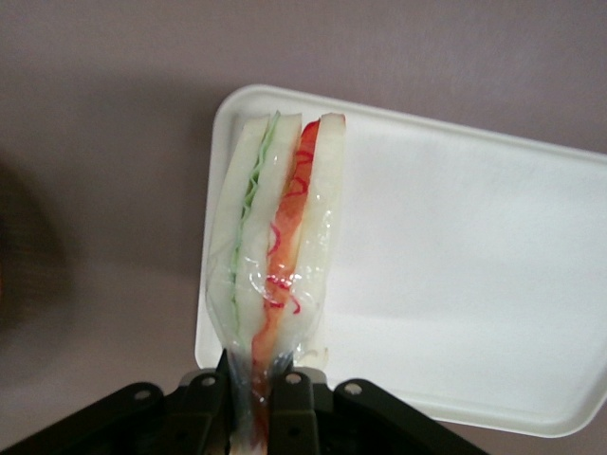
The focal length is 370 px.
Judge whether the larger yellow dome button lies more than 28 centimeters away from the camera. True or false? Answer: Can't see any larger yellow dome button.
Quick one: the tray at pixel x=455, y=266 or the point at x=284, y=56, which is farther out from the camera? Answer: The tray at pixel x=455, y=266.
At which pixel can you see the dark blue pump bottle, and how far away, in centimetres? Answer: Can't see any dark blue pump bottle.
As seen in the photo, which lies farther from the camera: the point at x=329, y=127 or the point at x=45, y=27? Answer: The point at x=45, y=27.
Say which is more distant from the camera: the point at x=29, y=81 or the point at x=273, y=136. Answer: The point at x=29, y=81.
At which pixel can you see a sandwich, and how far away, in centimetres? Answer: x=276, y=238, 13.3 centimeters
